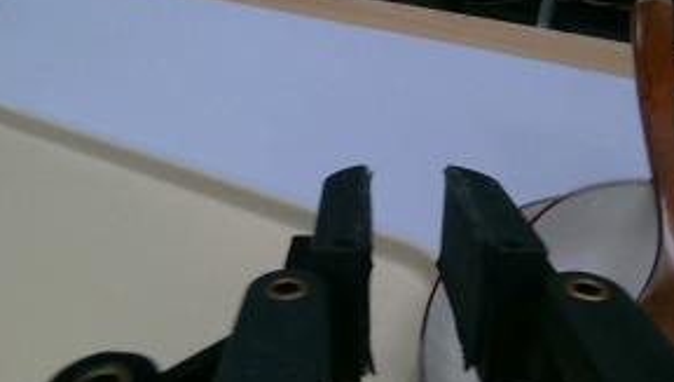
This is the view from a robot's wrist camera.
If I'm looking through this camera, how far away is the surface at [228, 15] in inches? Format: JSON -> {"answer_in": 18.7}
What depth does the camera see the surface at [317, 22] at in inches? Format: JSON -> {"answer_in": 17.9}
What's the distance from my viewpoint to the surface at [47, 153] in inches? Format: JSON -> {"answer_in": 13.5}
